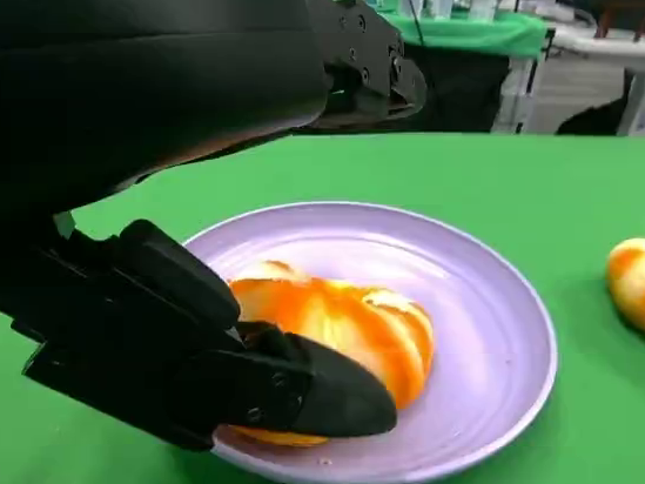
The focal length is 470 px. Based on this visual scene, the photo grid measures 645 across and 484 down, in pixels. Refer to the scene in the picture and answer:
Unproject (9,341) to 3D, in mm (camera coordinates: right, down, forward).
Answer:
(-156, 50, 233)

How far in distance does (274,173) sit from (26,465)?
300 millimetres

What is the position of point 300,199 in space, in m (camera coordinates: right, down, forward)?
(-0.018, -0.035, 0.381)

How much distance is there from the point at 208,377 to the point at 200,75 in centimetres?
7.3

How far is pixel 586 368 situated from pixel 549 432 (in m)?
0.050

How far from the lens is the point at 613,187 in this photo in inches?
16.41

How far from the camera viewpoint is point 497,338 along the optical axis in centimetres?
23.1

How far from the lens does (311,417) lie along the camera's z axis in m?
0.128

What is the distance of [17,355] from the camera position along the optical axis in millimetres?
225

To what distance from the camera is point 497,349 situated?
0.225 metres

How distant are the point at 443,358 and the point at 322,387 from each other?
11.3 centimetres

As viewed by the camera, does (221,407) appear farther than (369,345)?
No

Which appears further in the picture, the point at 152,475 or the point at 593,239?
the point at 593,239

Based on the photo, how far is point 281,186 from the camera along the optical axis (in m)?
0.401

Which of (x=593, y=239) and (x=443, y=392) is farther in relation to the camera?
(x=593, y=239)

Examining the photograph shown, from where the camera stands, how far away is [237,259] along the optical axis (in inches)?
10.92

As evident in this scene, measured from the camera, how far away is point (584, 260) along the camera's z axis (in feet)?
1.011

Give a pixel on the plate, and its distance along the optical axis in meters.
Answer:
[488,310], 0.249 meters
